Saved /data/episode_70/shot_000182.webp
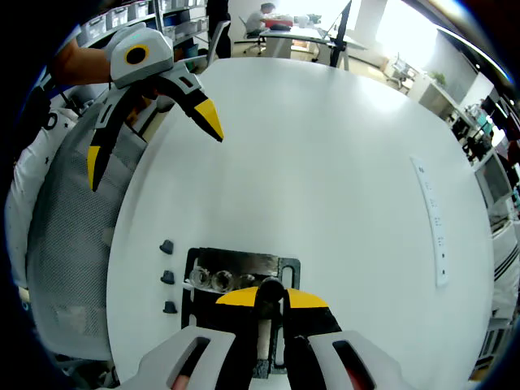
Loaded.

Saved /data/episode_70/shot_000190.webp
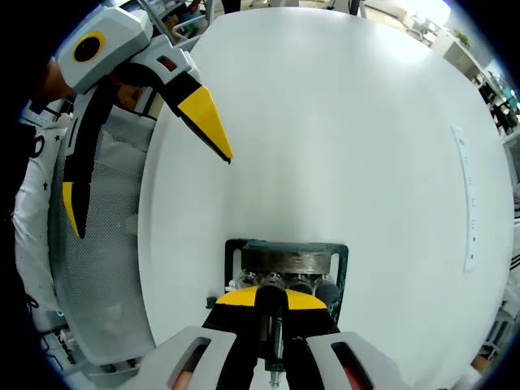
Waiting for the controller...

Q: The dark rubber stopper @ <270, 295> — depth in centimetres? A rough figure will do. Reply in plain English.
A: From the lens, the dark rubber stopper @ <270, 295> is about 11 centimetres away.
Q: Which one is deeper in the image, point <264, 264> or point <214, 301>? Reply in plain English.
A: Looking at point <214, 301> and point <264, 264>, the one further back is point <214, 301>.
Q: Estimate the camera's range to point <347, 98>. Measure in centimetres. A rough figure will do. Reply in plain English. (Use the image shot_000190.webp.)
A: Relative to the camera, point <347, 98> sits at a depth of 20 centimetres.
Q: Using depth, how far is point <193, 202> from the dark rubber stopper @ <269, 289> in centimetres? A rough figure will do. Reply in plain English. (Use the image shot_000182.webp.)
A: The 3D distance between point <193, 202> and the dark rubber stopper @ <269, 289> comes to 17 centimetres.
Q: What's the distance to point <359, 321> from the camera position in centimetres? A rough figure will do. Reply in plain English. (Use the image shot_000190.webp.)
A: The picture puts point <359, 321> at a depth of 17 centimetres.
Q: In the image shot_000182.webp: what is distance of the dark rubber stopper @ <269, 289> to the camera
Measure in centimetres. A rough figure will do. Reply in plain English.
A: The camera is separated from the dark rubber stopper @ <269, 289> by 12 centimetres.
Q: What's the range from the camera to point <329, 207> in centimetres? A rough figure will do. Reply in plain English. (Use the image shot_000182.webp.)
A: The camera depth at point <329, 207> is 23 centimetres.
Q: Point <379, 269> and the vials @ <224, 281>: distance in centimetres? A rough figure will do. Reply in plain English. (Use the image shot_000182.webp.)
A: The estimated distance from the vials @ <224, 281> to point <379, 269> is 21 centimetres.
